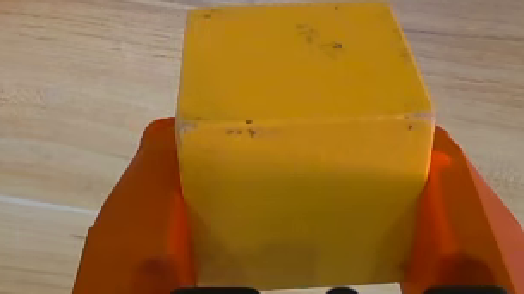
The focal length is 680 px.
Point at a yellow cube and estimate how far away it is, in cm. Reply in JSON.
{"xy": [306, 114], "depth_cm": 11.1}
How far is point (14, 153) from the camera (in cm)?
26.9
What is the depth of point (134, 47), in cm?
24.2
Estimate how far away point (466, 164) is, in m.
0.12
